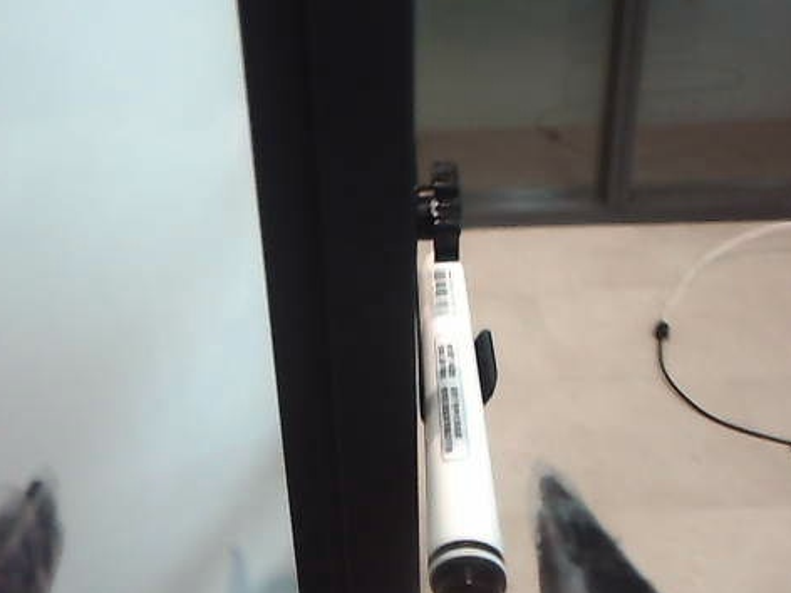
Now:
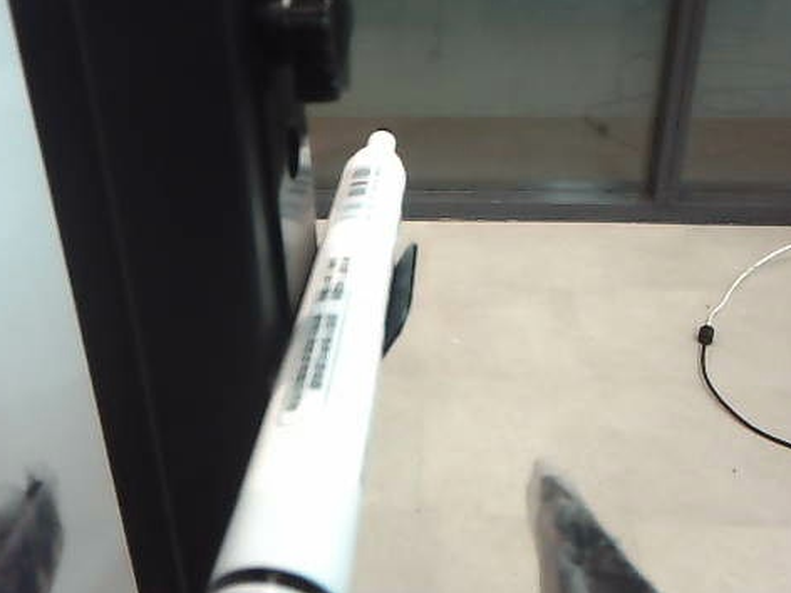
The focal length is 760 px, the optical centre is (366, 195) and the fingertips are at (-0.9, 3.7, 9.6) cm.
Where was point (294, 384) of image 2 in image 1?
[444, 436]
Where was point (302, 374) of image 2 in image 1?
[447, 429]
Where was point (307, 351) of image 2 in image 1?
[445, 413]
